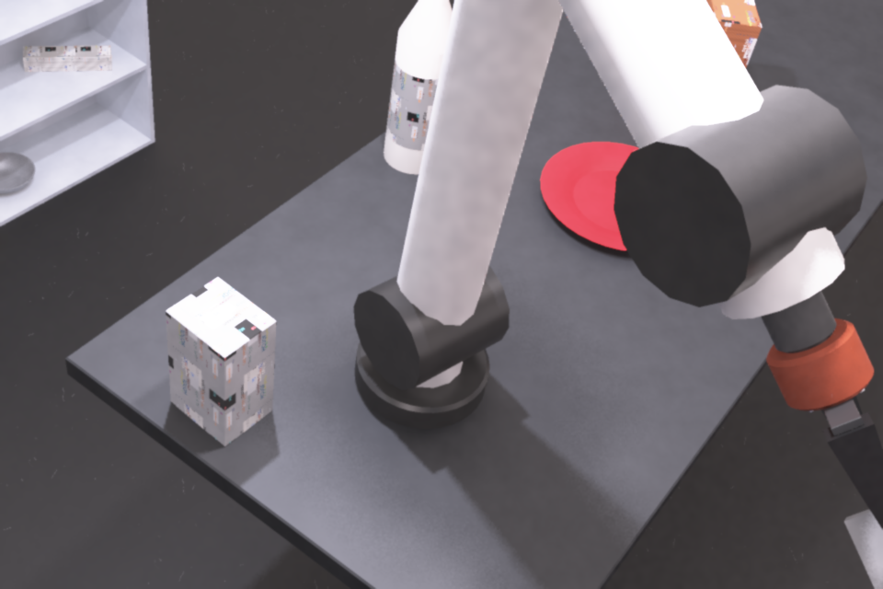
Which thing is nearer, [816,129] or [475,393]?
[816,129]

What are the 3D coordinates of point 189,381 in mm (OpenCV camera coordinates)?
(-248, 86, 1123)

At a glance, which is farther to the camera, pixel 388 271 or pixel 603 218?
pixel 603 218

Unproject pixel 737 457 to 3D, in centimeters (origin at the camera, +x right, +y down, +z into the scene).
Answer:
(57.0, 31.5, 219.6)

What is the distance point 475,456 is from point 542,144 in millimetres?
543

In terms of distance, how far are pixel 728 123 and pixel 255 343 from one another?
1.770 feet

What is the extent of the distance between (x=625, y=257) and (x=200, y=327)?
58.5cm

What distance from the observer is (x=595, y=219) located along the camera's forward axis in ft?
4.799

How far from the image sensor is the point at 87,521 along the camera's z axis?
191.4 cm

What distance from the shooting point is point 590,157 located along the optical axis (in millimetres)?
1539

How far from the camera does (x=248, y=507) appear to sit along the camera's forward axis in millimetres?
1128

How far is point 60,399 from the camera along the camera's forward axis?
207.9 cm

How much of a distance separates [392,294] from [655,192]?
0.446 m

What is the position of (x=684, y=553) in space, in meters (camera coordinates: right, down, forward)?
(0.433, 0.461, 2.028)

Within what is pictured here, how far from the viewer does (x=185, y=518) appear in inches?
76.49

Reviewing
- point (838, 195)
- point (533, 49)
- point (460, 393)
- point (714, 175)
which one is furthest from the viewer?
point (460, 393)

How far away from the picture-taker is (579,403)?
1.250 m

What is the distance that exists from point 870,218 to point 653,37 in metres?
0.954

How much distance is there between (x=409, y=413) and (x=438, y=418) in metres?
0.031

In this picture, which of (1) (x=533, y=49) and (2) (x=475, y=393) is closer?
(1) (x=533, y=49)

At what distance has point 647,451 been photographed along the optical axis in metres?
1.217

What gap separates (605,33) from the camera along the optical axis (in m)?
0.742

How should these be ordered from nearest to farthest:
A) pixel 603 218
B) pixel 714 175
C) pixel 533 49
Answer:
pixel 714 175
pixel 533 49
pixel 603 218
